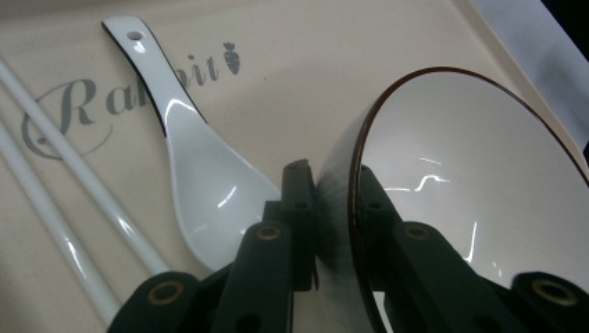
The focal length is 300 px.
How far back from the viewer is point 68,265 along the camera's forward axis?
0.10m

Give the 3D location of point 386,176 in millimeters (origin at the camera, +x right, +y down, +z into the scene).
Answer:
(53, 6, 172)

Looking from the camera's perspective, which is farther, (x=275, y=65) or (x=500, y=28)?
(x=500, y=28)

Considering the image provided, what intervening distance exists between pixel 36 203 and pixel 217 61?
100 millimetres

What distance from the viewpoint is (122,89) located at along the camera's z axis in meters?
0.13

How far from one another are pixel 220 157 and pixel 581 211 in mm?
177

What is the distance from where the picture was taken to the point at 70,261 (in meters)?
0.10

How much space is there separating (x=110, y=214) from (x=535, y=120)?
8.00 inches

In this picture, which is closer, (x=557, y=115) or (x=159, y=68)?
(x=159, y=68)

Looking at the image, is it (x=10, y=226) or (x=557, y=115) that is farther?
(x=557, y=115)

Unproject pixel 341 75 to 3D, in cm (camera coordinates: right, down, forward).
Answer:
(3.0, -5.9, 19.5)

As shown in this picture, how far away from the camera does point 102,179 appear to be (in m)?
0.12

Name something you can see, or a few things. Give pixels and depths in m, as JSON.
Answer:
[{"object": "bowl", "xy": [471, 160], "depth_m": 0.172}, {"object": "white spoon", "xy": [193, 151], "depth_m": 0.131}, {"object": "tray", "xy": [313, 83], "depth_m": 0.183}]

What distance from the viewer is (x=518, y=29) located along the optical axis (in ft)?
1.14

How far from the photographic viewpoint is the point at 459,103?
0.508 feet

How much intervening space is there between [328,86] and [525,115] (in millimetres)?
107

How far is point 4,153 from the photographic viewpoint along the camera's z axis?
0.11m

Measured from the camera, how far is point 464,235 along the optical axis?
0.17 meters
